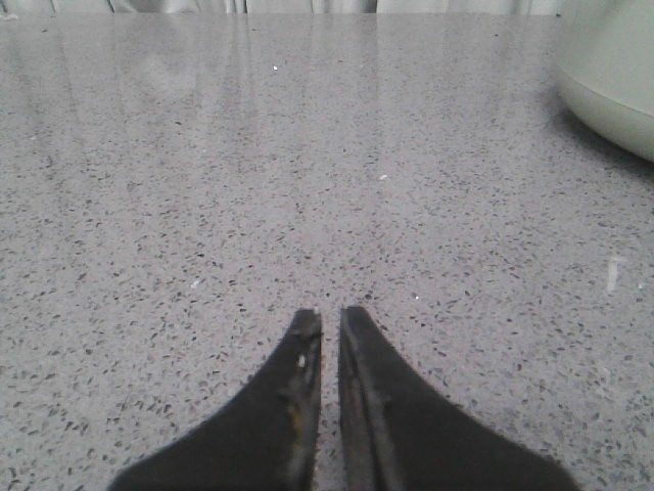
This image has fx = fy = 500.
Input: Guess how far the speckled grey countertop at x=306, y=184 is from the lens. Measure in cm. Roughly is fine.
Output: 27 centimetres
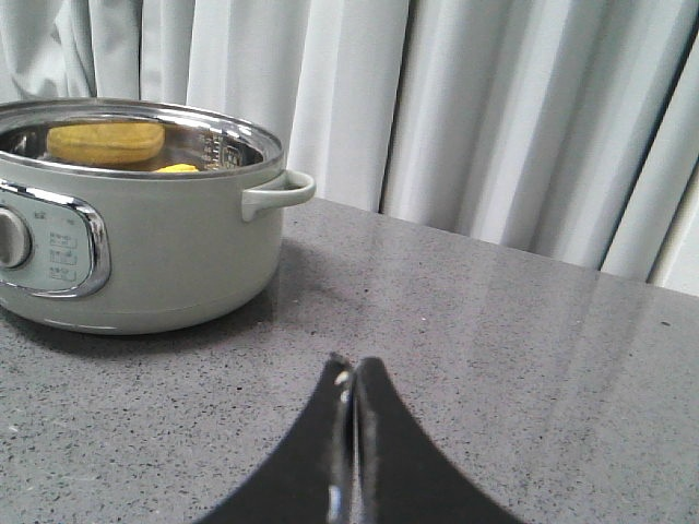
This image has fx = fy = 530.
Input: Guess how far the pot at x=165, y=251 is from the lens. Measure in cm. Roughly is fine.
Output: 36 centimetres
